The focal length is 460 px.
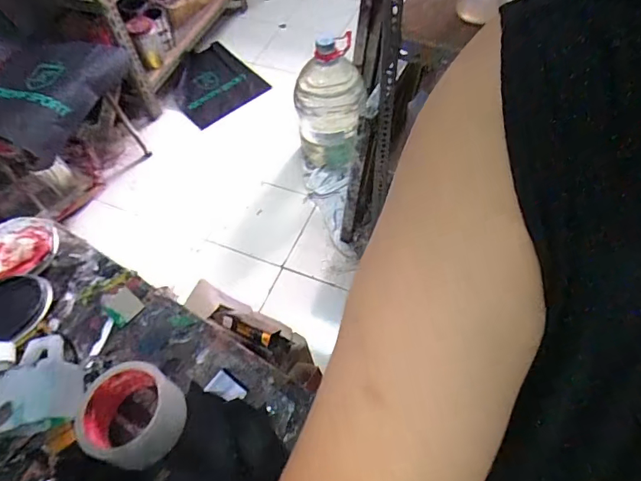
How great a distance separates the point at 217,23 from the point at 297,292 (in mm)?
1399

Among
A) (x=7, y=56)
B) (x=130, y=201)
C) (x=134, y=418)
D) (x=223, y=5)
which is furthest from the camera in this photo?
(x=223, y=5)

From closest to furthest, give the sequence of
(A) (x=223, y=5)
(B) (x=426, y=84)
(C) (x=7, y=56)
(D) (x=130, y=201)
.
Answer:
(B) (x=426, y=84) < (C) (x=7, y=56) < (D) (x=130, y=201) < (A) (x=223, y=5)

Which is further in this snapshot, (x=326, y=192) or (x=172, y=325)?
(x=326, y=192)

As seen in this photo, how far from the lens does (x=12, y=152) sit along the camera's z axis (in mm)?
1400

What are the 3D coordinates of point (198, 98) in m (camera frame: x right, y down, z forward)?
(-0.514, -0.597, 1.921)

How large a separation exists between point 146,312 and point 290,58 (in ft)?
7.84

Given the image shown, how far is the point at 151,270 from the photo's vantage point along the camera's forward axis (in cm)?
194.9

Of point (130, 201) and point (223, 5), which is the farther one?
point (223, 5)

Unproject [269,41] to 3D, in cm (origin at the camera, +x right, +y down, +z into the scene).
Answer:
(-26.9, -105.5, 242.3)

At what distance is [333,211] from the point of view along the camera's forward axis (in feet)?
5.10

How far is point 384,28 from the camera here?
1482 millimetres

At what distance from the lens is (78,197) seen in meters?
1.65

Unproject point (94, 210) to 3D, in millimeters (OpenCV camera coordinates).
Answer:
(-840, -113, 1696)

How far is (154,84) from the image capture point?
5.697 feet

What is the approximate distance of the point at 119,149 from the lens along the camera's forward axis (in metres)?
1.75

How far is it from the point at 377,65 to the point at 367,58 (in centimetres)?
6.7

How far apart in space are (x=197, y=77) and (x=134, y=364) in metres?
1.68

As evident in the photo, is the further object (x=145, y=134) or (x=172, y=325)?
(x=145, y=134)

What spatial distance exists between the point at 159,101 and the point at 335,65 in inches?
30.51

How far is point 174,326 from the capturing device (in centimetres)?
54.1

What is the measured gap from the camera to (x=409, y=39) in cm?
91.1

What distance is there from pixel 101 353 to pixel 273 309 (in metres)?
1.06
